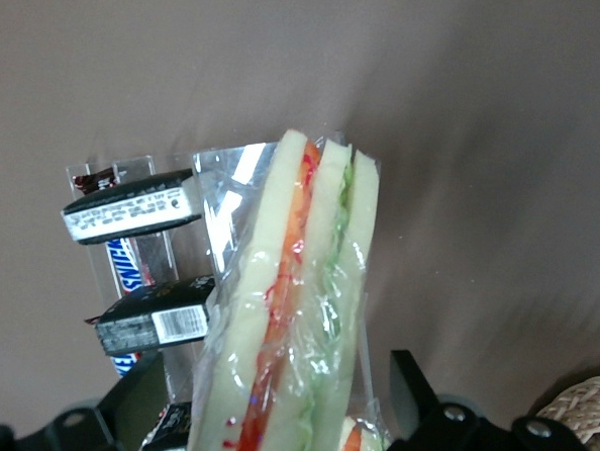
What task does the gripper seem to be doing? It seems to be reaching to pick up a wrapped sandwich.
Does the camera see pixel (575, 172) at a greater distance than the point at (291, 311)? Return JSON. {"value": true}
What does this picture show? A plastic-wrapped sandwich with red and green fillings lies beside clear holders containing small dark boxes and wrapped bars on a grey-brown surface, with black gripper fingers at the bottom edge and part of a woven item in the corner.
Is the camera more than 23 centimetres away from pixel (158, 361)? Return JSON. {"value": false}
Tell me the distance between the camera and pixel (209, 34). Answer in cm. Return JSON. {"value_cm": 32.6}
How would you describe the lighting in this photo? Dim, with soft shadows
